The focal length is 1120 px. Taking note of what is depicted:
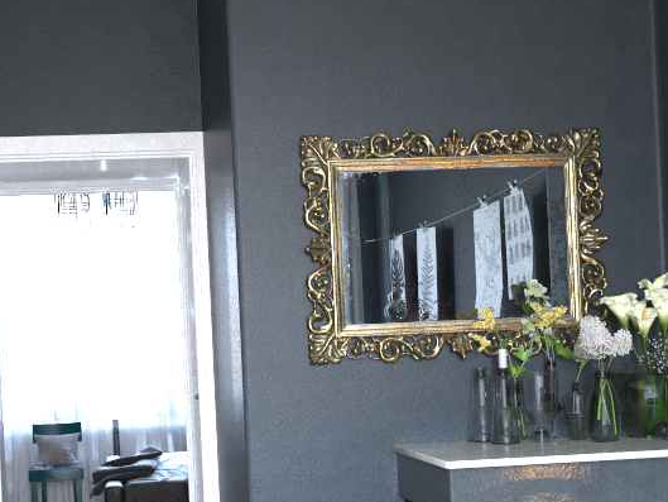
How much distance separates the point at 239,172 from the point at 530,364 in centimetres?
120

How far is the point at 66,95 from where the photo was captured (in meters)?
4.84

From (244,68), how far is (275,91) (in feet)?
0.43

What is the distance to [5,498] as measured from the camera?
29.3 ft

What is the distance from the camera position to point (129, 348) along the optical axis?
9207 mm

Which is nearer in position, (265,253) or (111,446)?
(265,253)

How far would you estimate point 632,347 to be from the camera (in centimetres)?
379

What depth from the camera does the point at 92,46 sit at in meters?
4.88

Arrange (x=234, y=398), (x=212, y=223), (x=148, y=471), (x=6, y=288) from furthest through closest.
(x=6, y=288) > (x=148, y=471) > (x=212, y=223) > (x=234, y=398)

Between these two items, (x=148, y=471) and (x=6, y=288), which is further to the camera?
(x=6, y=288)

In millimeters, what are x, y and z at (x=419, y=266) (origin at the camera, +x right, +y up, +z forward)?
(289, -54, 3874)

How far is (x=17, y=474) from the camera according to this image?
29.3 feet

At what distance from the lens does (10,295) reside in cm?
906

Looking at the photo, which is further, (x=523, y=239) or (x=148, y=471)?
(x=148, y=471)

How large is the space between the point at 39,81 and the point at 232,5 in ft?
4.41

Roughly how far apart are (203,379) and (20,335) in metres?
4.74

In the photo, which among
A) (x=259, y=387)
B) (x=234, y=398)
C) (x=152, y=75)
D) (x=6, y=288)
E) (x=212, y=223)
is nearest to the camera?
(x=259, y=387)

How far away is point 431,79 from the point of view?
396cm

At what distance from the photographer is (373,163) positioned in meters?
3.86

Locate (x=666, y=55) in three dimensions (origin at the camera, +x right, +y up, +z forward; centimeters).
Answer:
(113, 66, 407)

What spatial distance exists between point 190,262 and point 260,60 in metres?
2.10

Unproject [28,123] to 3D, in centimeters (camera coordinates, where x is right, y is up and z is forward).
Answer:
(-132, 55, 480)

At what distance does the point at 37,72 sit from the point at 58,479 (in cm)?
448
